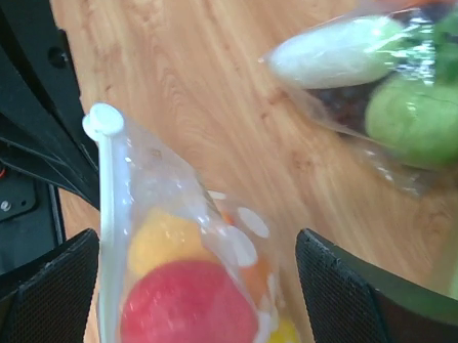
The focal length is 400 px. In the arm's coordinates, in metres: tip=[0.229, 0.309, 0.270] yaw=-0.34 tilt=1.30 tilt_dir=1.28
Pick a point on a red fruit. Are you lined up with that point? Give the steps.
Red fruit: pixel (184, 332)
Spot straight below the gripper: (215, 271)
Gap right in the picture ≈ -0.013 m
Gap up in the picture ≈ -0.028 m
Picture right, in the arm's axes = (cos(yaw), sin(yaw)) = (cos(-0.34), sin(-0.34)) = (0.943, -0.333)
Picture up, in the arm's axes = (-sin(yaw), cos(yaw)) = (0.333, 0.943)
Move = gap right × picture right + gap up × picture up = -0.013 × (0.943, -0.333) + (-0.028) × (0.333, 0.943) = (-0.022, -0.022) m
Goal = tip + move = (0.229, 0.309) + (-0.022, -0.022) = (0.207, 0.287) m
Length of the move = √((-0.022)² + (-0.022)²) = 0.031 m
Lined up (within 0.02 m)? 0.031 ≥ 0.02, so no
